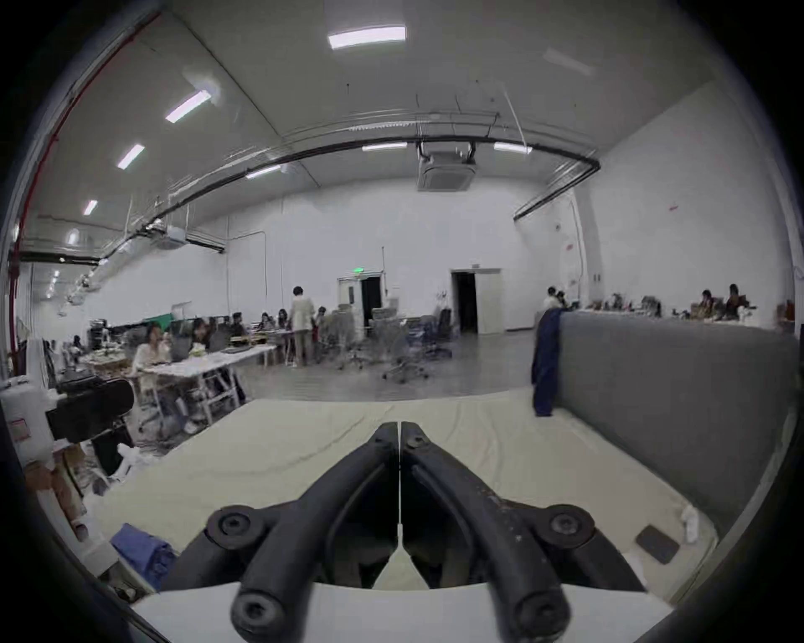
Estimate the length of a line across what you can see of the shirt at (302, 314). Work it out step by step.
Physical size ≈ 72.9 cm
Opposite edges: (302, 295), (302, 330)
Size in the image = 330 − 295 = 35 px
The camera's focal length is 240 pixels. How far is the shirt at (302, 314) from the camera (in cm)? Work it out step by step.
Distance = focal length × physical size ÷ size in the image = 240 × 72.9 ÷ 35 = 499.9 cm
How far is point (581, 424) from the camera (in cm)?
83.7
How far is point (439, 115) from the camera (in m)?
3.858
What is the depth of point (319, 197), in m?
7.150
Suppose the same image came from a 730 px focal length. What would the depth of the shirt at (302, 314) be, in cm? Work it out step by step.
Distance = focal length × physical size ÷ size in the image = 730 × 72.9 ÷ 35 = 1520.5 cm
